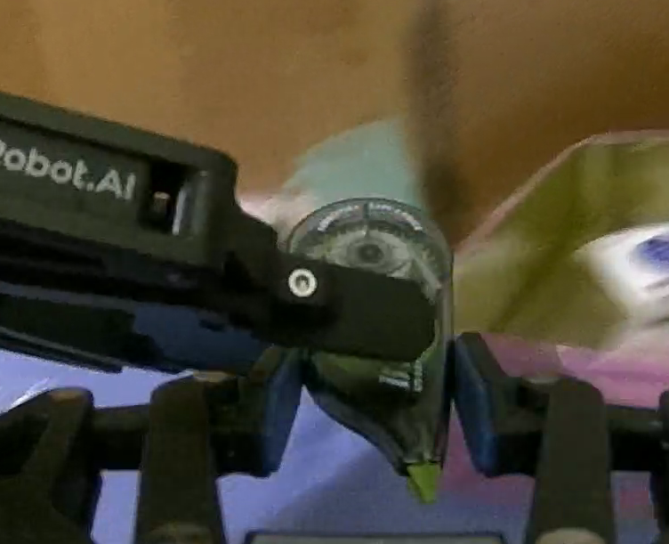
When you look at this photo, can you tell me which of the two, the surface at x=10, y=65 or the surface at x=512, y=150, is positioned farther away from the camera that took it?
The surface at x=10, y=65.
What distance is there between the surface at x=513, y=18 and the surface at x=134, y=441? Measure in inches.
17.0 in.
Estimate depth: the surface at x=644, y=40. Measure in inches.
15.9 in.
